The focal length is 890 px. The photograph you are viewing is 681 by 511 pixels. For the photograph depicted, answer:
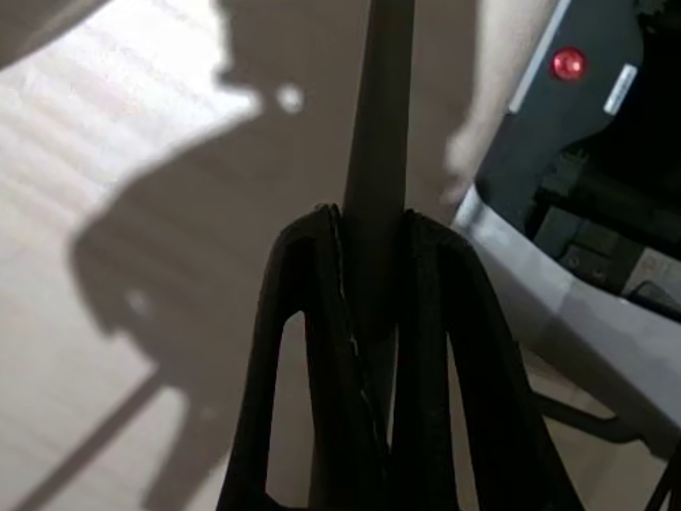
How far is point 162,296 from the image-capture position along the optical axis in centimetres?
25.6

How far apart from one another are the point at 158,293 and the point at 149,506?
7.0 cm

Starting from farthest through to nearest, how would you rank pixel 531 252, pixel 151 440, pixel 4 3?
pixel 531 252, pixel 151 440, pixel 4 3

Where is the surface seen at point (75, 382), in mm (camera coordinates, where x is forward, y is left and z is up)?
(262, 80, -38)

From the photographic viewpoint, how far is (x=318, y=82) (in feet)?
0.798

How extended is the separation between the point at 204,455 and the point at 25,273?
0.255 feet

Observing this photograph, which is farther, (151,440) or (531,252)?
(531,252)

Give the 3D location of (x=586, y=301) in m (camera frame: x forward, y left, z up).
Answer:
(0.798, -0.216, -0.041)

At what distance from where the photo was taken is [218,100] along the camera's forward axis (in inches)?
9.57

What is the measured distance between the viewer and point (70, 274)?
0.253m

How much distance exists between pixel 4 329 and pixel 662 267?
0.683m

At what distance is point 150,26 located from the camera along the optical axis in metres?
0.238

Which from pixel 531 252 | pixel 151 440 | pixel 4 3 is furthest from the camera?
pixel 531 252

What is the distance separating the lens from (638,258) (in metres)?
0.818

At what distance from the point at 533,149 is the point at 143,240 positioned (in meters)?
0.598

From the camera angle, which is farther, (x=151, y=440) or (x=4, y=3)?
(x=151, y=440)

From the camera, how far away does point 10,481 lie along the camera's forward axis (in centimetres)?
27.0

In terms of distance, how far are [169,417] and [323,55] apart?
0.117m

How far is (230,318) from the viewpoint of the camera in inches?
10.22

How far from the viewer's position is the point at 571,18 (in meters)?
0.743

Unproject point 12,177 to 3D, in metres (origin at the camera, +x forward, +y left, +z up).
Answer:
(0.246, 0.093, 0.022)
